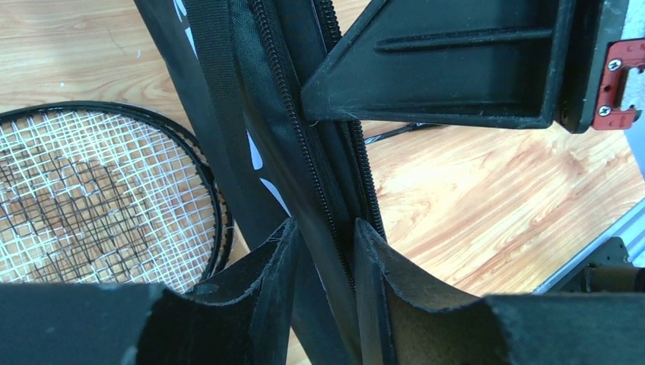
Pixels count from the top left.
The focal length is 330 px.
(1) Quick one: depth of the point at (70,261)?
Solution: 9.6 inches
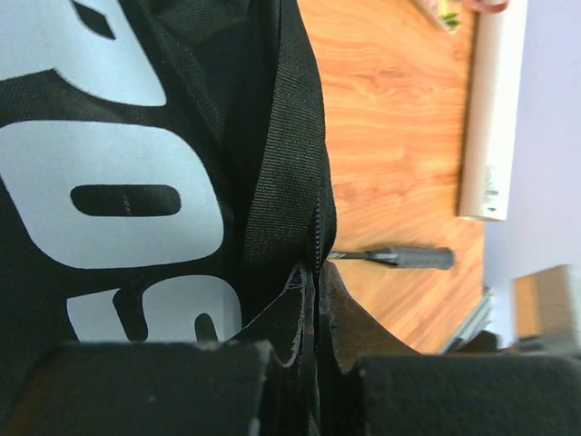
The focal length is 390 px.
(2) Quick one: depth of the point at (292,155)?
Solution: 5.4 inches
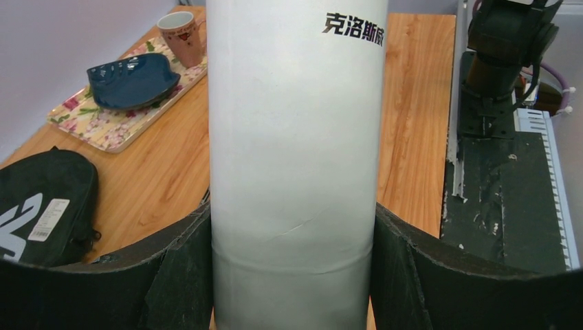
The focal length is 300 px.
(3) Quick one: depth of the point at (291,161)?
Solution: 3.3 inches
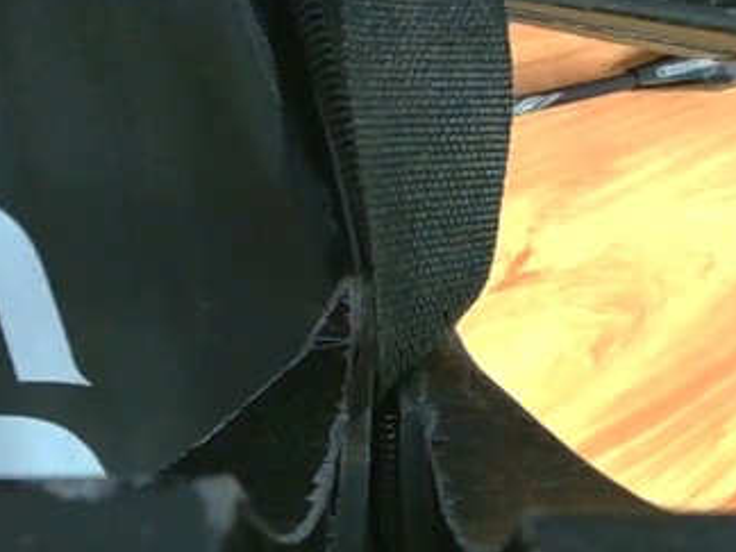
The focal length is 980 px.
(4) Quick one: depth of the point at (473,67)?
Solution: 4.7 inches
